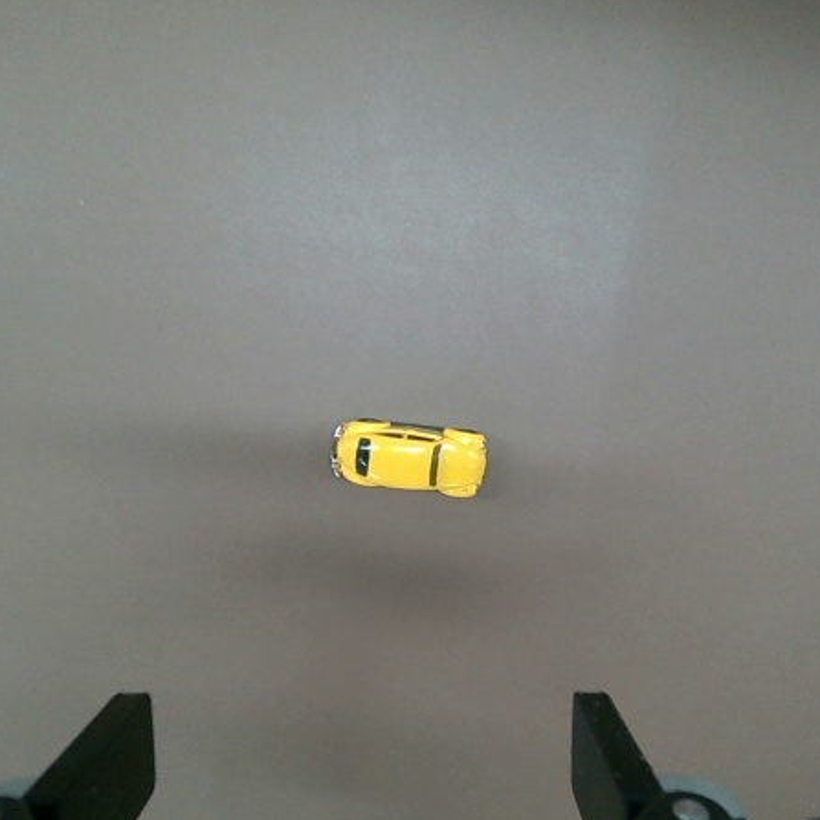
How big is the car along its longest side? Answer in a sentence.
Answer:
It's about 10.8 cm long.
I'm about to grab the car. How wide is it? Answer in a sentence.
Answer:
I'd put it at 4.4 cm.
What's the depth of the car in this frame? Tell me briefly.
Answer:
48.4 cm.
